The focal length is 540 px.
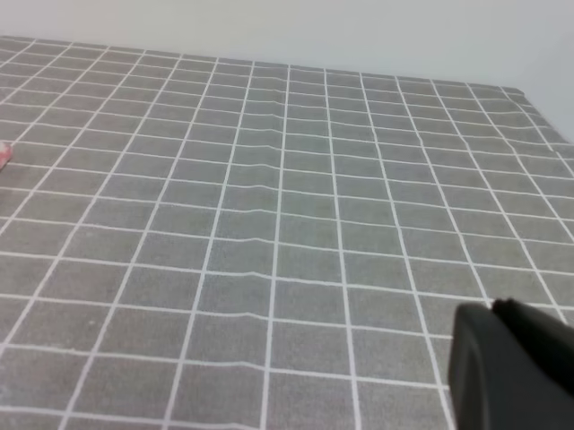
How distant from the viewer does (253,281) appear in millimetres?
348

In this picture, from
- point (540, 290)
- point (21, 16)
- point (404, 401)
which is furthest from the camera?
point (21, 16)

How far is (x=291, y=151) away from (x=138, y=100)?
170 millimetres

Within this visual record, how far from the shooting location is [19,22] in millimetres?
687

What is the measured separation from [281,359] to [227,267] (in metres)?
0.081

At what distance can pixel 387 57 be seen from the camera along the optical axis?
71.2 cm

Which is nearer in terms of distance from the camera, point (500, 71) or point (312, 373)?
point (312, 373)

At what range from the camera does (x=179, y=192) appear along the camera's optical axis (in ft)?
1.383

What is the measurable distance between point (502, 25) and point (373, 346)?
0.542 metres

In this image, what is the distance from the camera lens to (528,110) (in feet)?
2.163

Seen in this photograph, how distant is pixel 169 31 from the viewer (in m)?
0.695

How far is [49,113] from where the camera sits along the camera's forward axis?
0.503 meters

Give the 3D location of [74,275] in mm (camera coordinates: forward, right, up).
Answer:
(333, -123, -27)

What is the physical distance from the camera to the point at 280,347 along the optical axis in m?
0.306

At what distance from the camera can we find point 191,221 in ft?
1.287

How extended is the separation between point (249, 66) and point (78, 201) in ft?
1.147

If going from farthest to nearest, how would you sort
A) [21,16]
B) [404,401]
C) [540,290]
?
[21,16]
[540,290]
[404,401]

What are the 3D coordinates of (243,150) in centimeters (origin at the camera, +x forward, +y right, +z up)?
(49.1, -3.0, 7.2)

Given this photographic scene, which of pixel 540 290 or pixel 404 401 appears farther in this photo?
pixel 540 290

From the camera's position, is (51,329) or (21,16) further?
(21,16)

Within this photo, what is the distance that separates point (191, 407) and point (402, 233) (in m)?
0.217

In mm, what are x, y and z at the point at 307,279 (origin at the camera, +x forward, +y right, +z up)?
(357, 20, -32)

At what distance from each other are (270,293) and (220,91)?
32.4cm
